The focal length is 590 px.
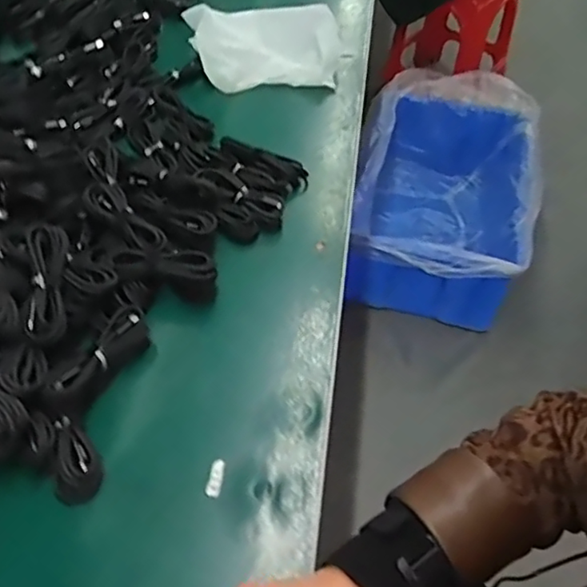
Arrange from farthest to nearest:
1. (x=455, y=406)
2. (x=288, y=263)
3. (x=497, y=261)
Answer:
(x=455, y=406), (x=497, y=261), (x=288, y=263)

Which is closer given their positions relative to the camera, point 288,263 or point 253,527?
point 253,527

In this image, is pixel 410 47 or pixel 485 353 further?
pixel 410 47

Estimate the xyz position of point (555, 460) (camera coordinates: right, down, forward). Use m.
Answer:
(0.173, 0.110, 0.390)

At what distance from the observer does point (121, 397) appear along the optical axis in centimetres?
53.0

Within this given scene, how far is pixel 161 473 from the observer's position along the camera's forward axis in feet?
1.604

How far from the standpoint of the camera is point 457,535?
1.223 ft

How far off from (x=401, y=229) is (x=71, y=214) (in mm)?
1186

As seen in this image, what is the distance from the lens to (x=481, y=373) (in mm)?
1417

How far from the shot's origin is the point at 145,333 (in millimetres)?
561

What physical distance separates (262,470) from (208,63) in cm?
55.8

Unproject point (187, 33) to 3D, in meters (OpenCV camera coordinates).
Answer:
(-0.157, -0.387, 0.877)

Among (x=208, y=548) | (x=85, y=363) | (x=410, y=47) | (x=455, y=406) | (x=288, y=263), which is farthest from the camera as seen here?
(x=410, y=47)

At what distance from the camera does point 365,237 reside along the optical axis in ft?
4.285

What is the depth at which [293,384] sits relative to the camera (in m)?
0.533

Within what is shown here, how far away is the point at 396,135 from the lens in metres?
1.689

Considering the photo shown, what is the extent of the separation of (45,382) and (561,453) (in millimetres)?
402

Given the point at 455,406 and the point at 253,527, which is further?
the point at 455,406

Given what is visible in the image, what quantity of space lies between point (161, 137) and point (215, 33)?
0.177 metres

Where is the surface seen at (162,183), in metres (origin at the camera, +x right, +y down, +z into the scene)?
(-0.142, -0.119, 0.640)

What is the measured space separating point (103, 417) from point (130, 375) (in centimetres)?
4.9

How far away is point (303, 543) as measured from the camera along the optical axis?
1.451ft

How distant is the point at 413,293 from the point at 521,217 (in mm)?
297
